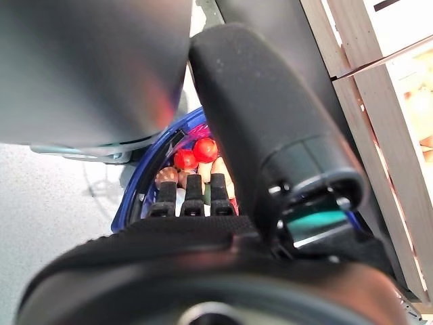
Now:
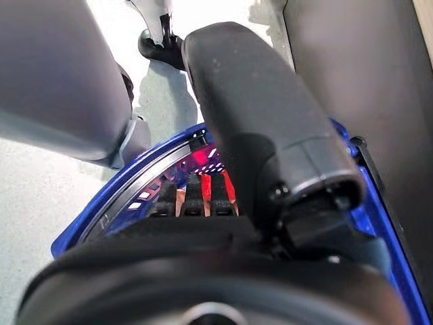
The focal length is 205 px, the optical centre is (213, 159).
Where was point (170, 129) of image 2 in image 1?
hidden
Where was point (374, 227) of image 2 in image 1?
hidden
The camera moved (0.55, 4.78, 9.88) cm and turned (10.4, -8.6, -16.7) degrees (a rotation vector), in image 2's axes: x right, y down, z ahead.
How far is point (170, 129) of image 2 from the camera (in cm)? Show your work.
Match in image 1: hidden, so can't triangulate
Estimated depth ≈ 53.2 cm
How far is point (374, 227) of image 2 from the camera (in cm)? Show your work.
Match in image 1: hidden, so can't triangulate
Estimated depth ≈ 22.7 cm
